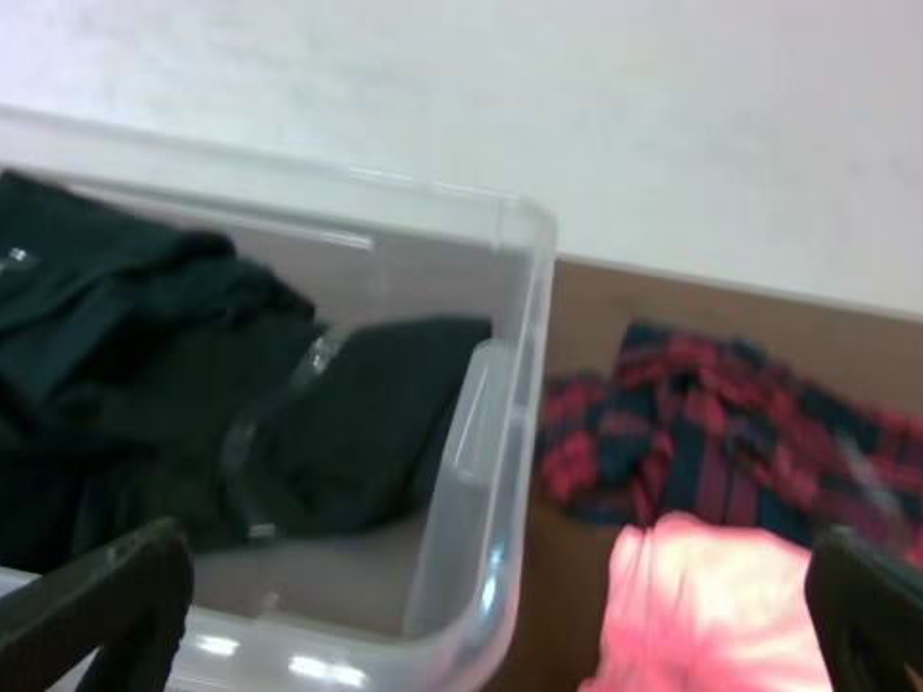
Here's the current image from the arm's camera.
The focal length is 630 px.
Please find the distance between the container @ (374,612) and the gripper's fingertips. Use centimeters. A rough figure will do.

~19cm

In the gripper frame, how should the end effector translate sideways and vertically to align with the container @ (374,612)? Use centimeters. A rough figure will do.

left by 5cm, down by 14cm

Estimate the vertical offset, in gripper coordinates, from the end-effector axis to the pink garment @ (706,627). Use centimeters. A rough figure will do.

down by 13cm

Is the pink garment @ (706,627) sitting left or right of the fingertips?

right

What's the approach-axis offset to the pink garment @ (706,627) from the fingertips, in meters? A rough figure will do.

~0.10m

